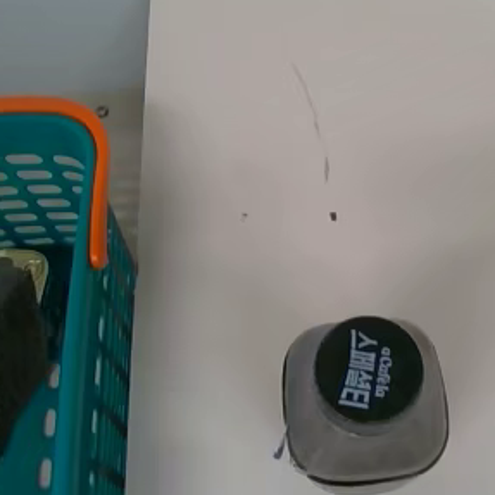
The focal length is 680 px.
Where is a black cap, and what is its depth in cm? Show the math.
Pixel: (366, 359)
Edges: (316, 369), (423, 369)
Apparent size = 423 - 316 = 107 px
Real size: about 3.5 cm
Depth = focal length * real size / apparent size = 680 * 3.5 / 107 = 22.2 cm
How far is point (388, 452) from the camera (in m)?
0.231
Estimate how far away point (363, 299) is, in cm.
40.8
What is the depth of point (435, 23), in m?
0.499
